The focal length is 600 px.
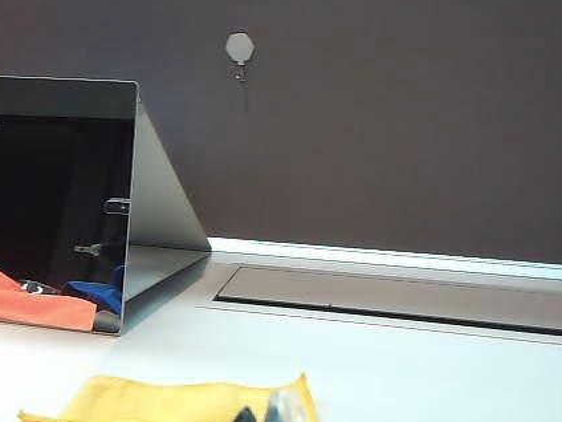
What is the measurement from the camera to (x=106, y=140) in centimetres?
56.2

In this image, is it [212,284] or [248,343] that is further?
[212,284]

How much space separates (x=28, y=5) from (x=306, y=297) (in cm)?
46.8

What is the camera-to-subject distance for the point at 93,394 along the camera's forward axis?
44.7 centimetres

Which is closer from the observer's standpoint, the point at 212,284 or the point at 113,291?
the point at 113,291

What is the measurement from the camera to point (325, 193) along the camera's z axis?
2.306 ft

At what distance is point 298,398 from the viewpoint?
0.442 meters

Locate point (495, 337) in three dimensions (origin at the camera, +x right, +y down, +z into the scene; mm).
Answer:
(197, 117, 551)

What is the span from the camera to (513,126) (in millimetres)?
627

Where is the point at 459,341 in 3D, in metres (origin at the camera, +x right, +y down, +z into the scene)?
(0.161, 0.118, 0.543)

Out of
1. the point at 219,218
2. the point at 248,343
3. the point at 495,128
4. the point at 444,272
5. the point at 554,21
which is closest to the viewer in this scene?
the point at 248,343

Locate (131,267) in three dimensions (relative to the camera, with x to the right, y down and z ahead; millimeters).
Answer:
(-150, 56, 623)

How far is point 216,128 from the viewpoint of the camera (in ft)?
2.327

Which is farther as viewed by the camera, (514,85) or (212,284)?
(212,284)

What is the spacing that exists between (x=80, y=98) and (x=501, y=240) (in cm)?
46.8

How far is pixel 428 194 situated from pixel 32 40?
1.640 feet

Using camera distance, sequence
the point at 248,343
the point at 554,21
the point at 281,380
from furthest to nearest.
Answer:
1. the point at 554,21
2. the point at 248,343
3. the point at 281,380

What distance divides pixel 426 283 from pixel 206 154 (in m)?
0.297

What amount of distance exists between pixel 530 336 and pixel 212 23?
0.463 m

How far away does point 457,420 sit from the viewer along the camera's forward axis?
17.16 inches

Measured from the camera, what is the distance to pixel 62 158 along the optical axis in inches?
22.67

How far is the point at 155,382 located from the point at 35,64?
44.4 cm

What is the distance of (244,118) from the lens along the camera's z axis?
69.7 cm
